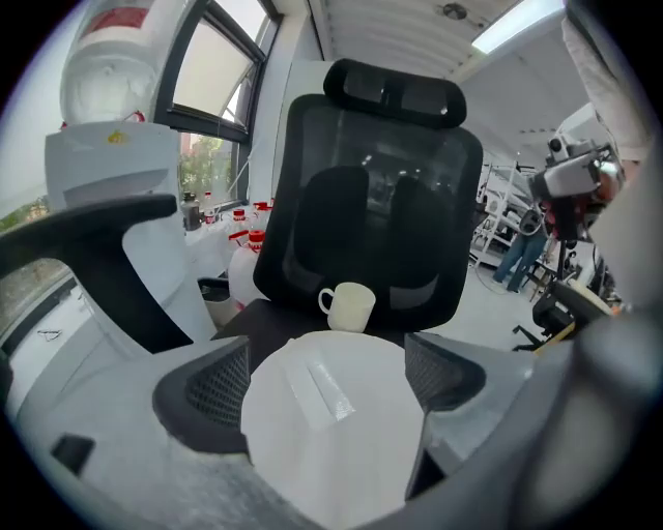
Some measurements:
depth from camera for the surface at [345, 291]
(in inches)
Roughly 12.6 in.
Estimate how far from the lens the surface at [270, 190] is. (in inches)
It's roughly 53.7 in from the lens.
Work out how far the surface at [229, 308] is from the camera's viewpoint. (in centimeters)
65.0 cm or so.
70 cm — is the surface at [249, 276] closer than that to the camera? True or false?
True
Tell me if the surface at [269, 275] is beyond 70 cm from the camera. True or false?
False
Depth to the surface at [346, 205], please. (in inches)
Roughly 12.1 in from the viewpoint.
